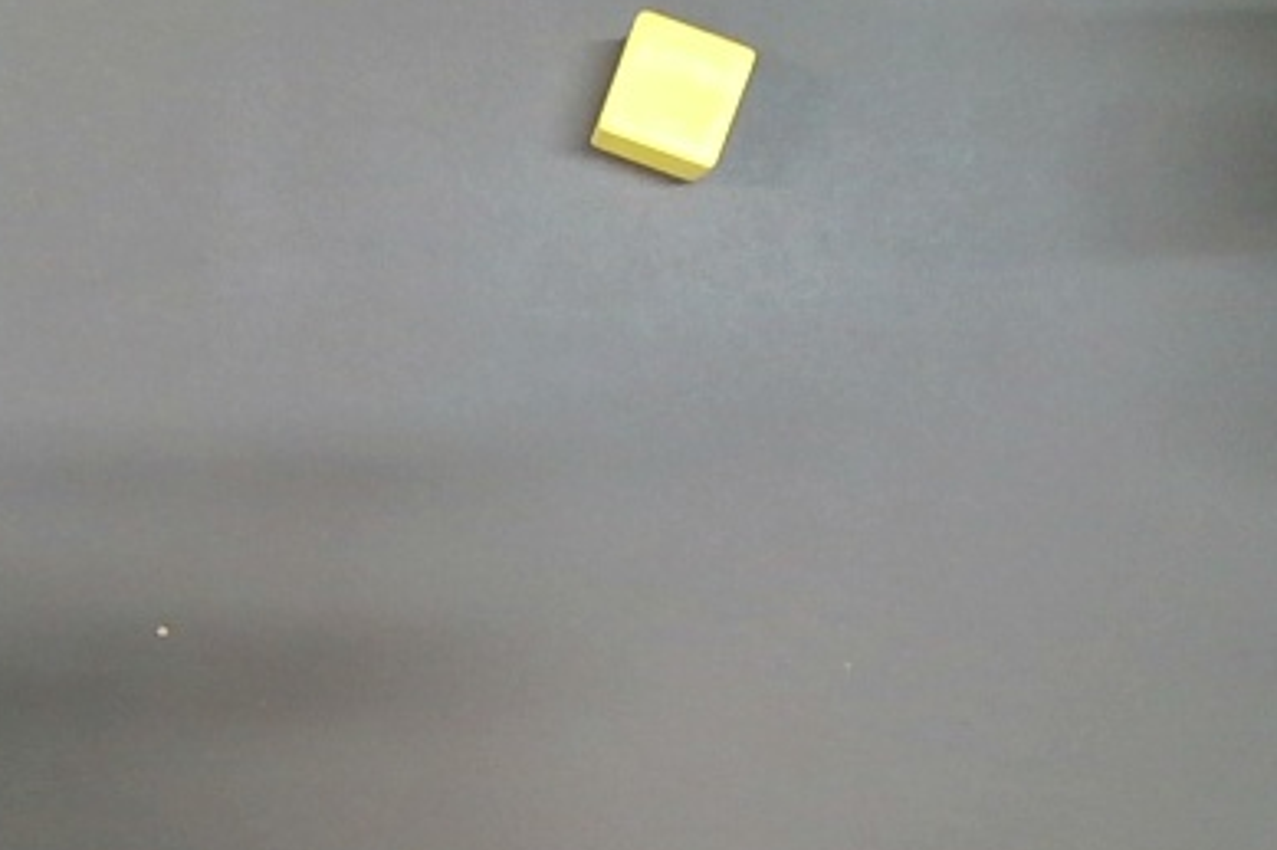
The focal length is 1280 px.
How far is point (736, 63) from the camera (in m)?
0.51
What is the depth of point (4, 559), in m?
0.58
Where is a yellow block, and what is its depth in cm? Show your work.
Pixel: (671, 93)
Opposite edges: (648, 167), (699, 28)
Size in pixels = sqrt((699 - 648)^2 + (167 - 28)^2) = 148 px
Real size: about 5.7 cm
Depth = focal length * real size / size in pixels = 1280 * 5.7 / 148 = 49.3 cm
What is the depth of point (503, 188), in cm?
56.1
